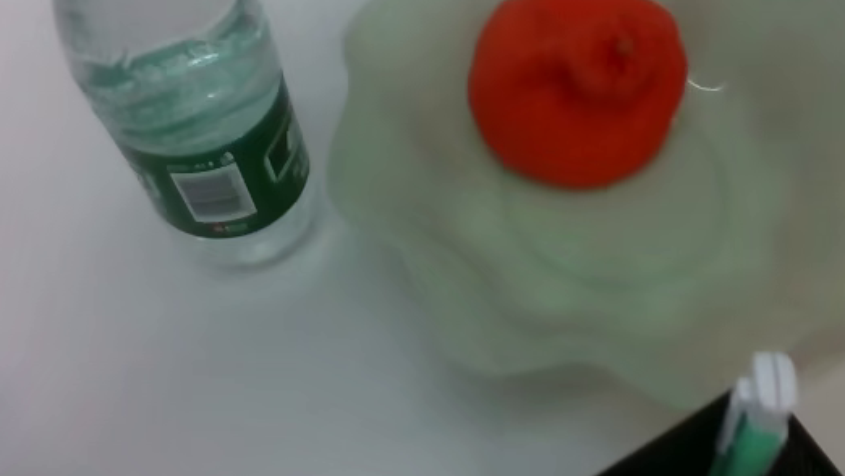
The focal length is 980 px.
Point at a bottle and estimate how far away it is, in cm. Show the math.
Pixel: (180, 93)
Endpoints: (72, 75), (259, 4)
Size in the image = √((259 - 72)² + (75 - 4)²) = 200 px
Real size ≈ 5.8 cm
Depth = focal length × real size / size in the image = 980 × 5.8 / 200 = 28.4 cm
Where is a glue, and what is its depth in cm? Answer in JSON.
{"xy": [734, 473], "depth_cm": 23.9}
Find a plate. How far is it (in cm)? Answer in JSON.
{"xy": [828, 76], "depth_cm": 37.7}
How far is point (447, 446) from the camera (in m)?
0.34
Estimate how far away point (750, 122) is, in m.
0.41
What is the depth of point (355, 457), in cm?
34.3
